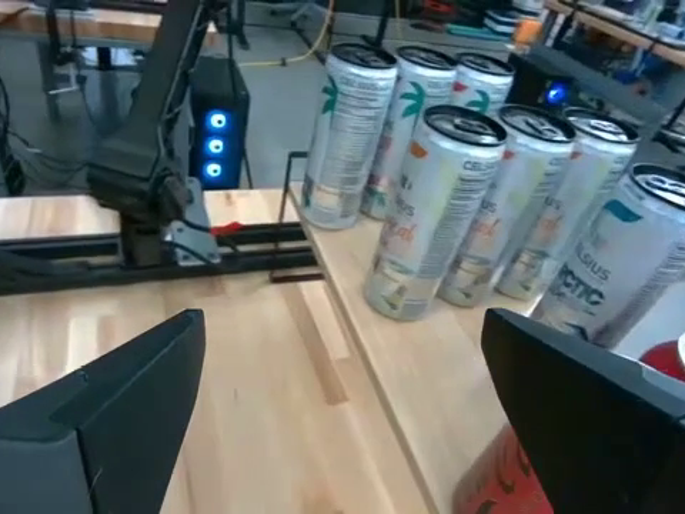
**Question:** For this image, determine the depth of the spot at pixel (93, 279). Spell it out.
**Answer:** Fifty-one centimetres

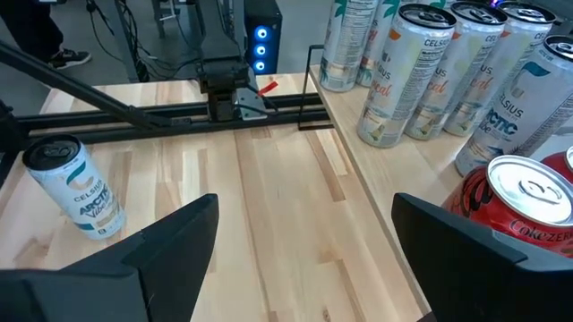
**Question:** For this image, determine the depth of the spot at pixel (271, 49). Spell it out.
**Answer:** Two hundred one centimetres

